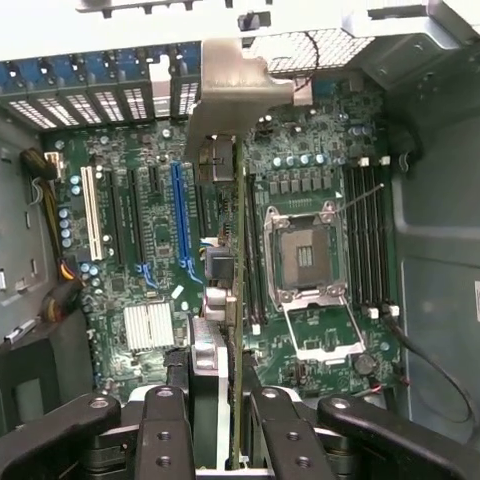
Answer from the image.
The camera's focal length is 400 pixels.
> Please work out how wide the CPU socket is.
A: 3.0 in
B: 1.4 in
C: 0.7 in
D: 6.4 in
A
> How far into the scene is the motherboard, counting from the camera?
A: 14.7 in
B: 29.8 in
A
